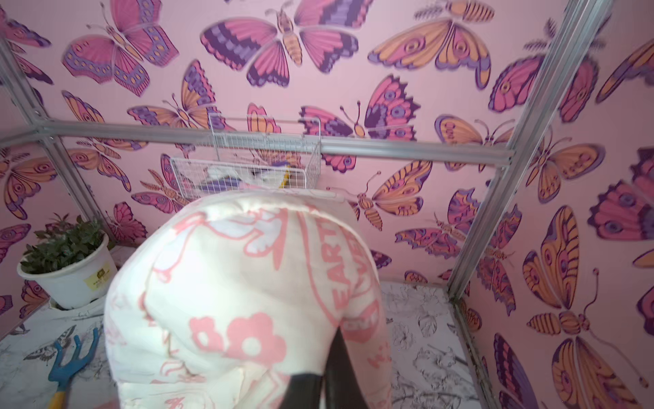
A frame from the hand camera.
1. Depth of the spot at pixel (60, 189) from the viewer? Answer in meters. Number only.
0.703
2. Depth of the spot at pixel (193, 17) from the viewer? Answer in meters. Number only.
0.479
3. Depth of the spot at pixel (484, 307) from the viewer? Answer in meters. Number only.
0.585
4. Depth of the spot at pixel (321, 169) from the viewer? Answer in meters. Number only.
0.605
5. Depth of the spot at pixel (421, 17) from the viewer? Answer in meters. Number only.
0.426
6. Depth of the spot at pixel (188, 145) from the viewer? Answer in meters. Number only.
0.626
